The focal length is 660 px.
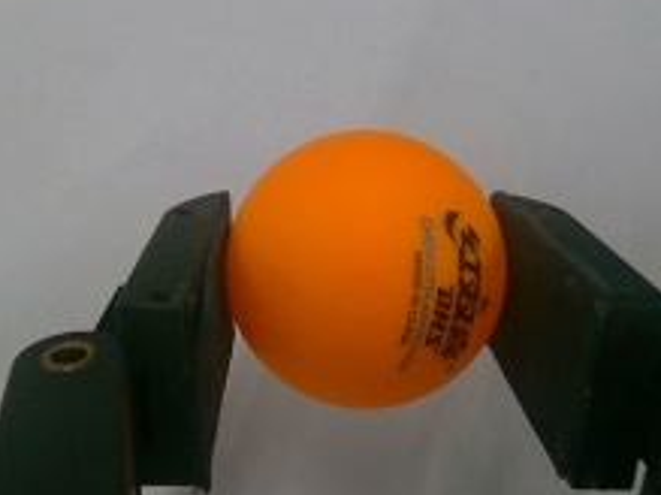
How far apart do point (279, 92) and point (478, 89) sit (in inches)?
2.37

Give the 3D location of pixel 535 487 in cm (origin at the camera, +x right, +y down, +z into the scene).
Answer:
(4.5, 5.3, 14.7)

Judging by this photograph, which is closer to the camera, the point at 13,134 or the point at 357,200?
the point at 357,200

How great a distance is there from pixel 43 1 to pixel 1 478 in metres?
0.160

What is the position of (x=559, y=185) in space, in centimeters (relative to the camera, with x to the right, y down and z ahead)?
(6.4, -1.7, 18.7)

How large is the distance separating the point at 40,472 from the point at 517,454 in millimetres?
120

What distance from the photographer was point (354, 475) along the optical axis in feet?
0.458

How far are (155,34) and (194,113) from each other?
0.094ft

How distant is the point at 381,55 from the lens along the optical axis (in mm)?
194

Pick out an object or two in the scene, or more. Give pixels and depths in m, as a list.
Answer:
- small orange plastic ball (369, 273): 0.077 m

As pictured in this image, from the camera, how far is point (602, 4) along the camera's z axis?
0.738 feet

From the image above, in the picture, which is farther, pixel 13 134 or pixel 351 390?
pixel 13 134

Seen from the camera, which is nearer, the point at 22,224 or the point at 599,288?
the point at 599,288

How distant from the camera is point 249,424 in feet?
0.457

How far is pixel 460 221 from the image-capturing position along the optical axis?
0.274 ft

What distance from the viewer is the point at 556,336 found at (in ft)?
0.271

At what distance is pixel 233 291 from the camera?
0.090m

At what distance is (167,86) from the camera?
0.567 ft
